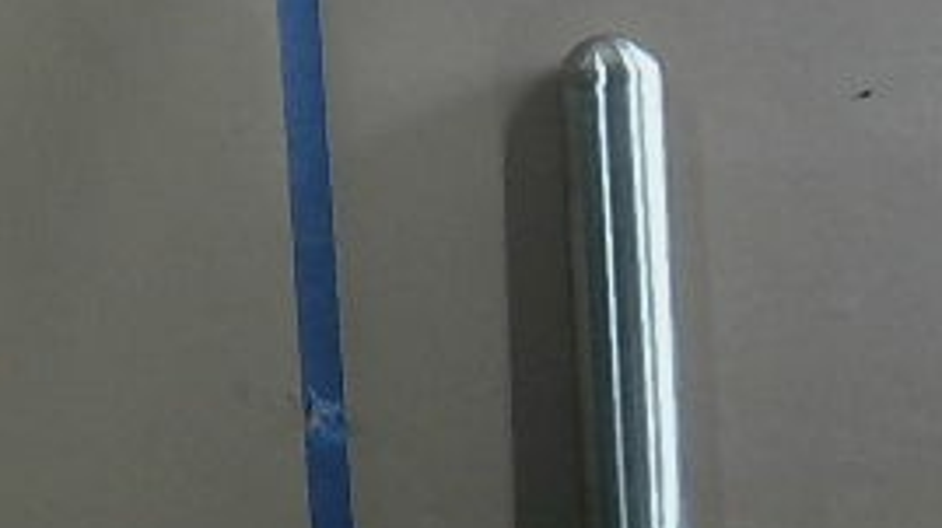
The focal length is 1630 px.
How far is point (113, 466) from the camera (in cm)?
37.6
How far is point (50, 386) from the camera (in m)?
0.376
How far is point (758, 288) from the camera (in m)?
0.389
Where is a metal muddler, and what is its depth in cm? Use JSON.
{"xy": [618, 124], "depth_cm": 37.2}
